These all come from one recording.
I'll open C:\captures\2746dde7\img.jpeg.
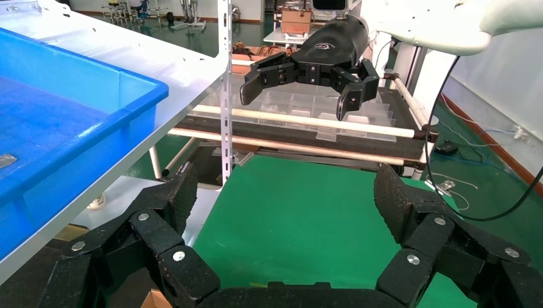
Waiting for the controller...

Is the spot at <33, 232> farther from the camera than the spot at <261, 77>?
no
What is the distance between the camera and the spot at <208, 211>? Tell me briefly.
Somewhere near 0.813 m.
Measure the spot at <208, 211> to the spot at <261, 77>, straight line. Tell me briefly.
I get 0.583 m.
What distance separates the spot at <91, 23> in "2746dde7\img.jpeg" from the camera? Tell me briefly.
The spot at <91, 23> in "2746dde7\img.jpeg" sits about 0.641 m away.
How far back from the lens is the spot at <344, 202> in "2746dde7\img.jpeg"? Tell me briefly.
It's 0.699 m away.
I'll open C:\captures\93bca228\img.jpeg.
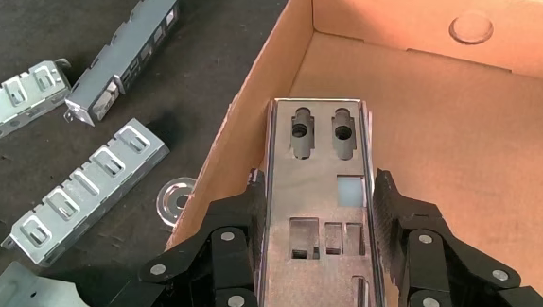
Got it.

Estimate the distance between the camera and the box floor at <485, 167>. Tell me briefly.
Roughly 0.238 m from the viewpoint.
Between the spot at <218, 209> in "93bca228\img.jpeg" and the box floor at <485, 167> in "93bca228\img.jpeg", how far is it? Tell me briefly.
Around 0.177 m.
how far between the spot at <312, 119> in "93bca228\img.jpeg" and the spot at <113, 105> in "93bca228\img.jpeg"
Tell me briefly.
~0.178 m
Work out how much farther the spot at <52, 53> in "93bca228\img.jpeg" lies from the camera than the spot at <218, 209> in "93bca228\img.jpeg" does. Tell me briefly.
0.205 m farther.
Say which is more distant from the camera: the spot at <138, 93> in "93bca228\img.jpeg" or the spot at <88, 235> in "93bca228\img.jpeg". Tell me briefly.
The spot at <138, 93> in "93bca228\img.jpeg".
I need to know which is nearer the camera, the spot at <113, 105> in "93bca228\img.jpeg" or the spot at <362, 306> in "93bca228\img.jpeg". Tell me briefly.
The nearer one is the spot at <362, 306> in "93bca228\img.jpeg".
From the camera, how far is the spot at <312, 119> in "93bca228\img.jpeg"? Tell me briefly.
The spot at <312, 119> in "93bca228\img.jpeg" sits about 0.196 m away.
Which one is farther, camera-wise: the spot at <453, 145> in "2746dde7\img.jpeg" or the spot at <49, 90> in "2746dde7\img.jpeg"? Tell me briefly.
The farther one is the spot at <453, 145> in "2746dde7\img.jpeg".
